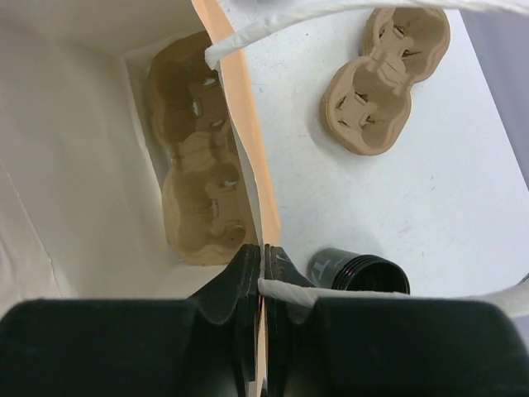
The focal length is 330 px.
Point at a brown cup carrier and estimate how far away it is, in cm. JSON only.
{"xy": [208, 221], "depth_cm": 33.3}
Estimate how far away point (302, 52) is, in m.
0.42
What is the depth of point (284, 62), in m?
0.42
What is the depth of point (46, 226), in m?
0.21
